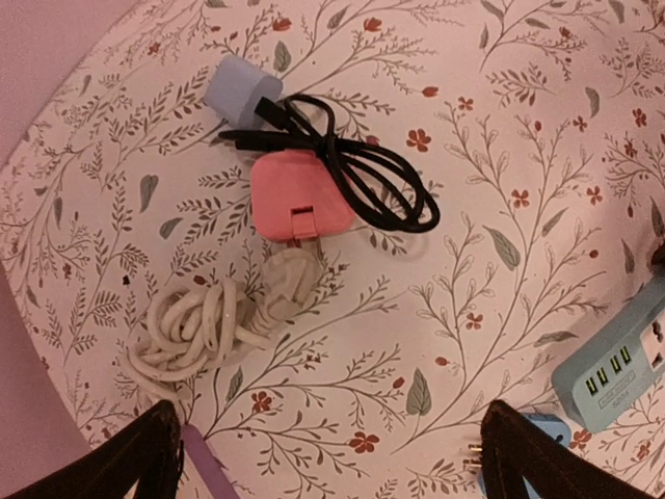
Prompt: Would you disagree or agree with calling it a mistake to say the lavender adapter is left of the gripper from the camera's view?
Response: disagree

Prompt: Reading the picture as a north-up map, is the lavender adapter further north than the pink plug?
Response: yes

